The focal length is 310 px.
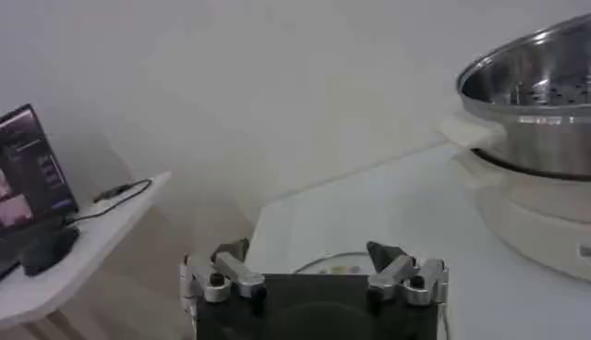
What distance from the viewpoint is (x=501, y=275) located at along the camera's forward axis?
1.268ft

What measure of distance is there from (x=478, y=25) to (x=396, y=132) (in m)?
0.266

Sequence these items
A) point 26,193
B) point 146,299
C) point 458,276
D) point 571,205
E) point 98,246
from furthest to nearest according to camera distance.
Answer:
point 146,299, point 26,193, point 98,246, point 458,276, point 571,205

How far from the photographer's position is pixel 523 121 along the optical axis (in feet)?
0.921

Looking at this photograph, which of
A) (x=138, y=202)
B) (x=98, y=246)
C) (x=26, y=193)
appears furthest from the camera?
(x=26, y=193)

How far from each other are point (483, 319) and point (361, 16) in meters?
0.567

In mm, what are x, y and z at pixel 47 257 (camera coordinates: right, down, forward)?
(-389, 138, 478)

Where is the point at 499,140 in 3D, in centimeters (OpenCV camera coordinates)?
(21.2, -3.0, 31.2)

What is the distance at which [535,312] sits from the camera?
33.6cm

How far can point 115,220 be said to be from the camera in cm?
55.2

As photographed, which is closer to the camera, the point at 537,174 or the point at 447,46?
the point at 537,174

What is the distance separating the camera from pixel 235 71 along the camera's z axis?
700mm

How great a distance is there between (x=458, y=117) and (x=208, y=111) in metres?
0.566

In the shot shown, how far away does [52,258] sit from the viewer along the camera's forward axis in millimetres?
479

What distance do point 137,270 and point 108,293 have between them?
0.167 m

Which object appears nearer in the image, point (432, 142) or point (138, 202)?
point (138, 202)

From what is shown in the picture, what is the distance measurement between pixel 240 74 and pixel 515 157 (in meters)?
0.564

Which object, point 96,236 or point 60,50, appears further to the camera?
point 60,50

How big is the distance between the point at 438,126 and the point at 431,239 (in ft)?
0.676

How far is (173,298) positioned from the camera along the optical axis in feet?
3.405

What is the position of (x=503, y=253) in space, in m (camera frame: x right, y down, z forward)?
(0.286, 0.113, 0.411)

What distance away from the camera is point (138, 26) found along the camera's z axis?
67.7cm

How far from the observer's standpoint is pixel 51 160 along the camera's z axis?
0.679 m
